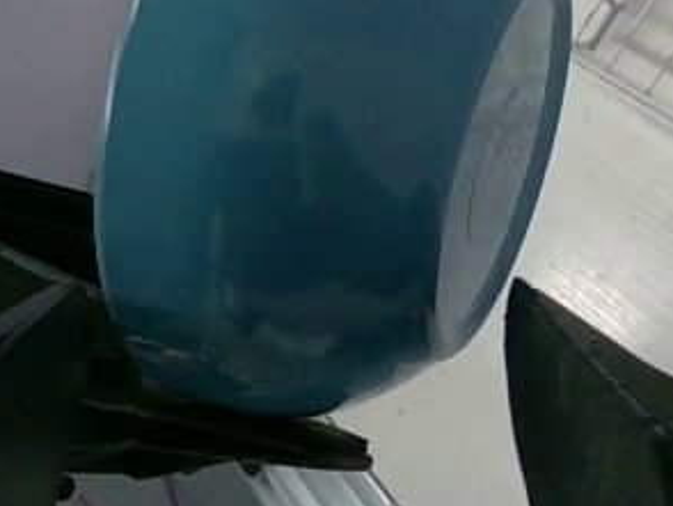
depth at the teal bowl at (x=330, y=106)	5 inches.
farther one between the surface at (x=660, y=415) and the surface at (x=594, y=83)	The surface at (x=594, y=83).
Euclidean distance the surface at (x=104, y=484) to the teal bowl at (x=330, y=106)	31 inches.
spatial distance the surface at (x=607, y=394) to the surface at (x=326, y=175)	2 inches.
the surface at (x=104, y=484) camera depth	33 inches.
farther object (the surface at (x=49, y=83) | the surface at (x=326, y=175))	The surface at (x=49, y=83).
